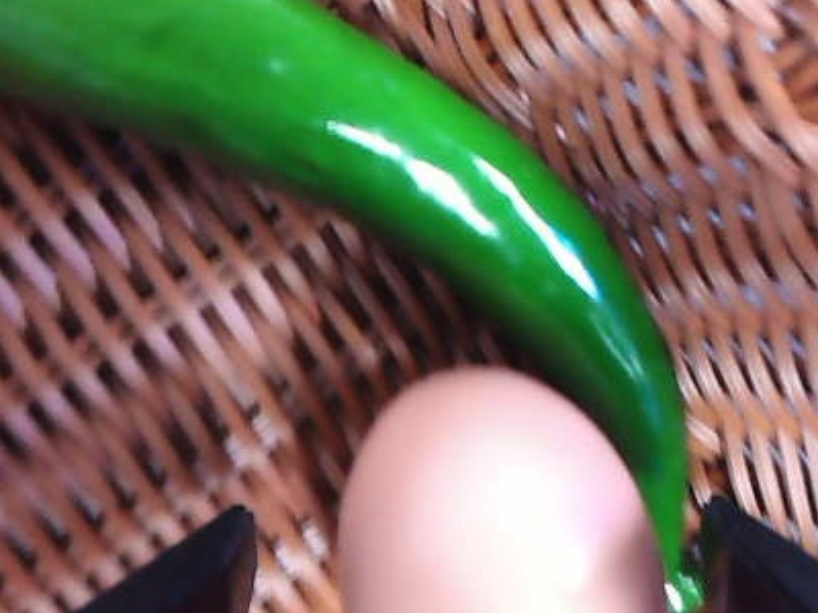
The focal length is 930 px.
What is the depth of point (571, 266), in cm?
12.5
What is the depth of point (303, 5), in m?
0.111
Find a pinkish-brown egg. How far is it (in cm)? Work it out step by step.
Pixel: (500, 573)
Opposite edges: (346, 612), (654, 558)
Apparent size = √((654 - 346)² + (612 - 558)²) = 313 px
Actual size ≈ 4.2 cm
Distance = focal length × actual size / apparent size = 930 × 4.2 / 313 = 12.5 cm
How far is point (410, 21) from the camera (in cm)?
13.7
